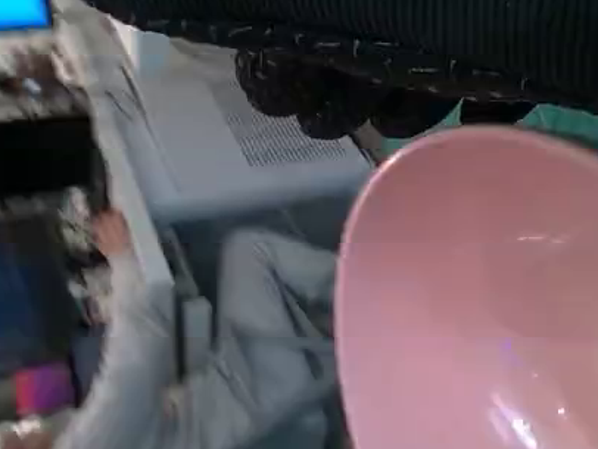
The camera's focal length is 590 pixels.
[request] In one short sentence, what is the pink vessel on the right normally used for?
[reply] It is normally used for holding or serving food.
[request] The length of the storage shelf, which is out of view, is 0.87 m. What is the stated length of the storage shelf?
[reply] 0.87 m
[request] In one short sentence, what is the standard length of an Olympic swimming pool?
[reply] An Olympic swimming pool is 50 metres long.
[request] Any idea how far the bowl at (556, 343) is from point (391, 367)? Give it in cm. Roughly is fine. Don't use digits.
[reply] Four centimetres.
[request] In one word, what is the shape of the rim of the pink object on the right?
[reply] Round
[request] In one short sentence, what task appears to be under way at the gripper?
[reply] The gripper appears to be holding or moving a pink bowl.
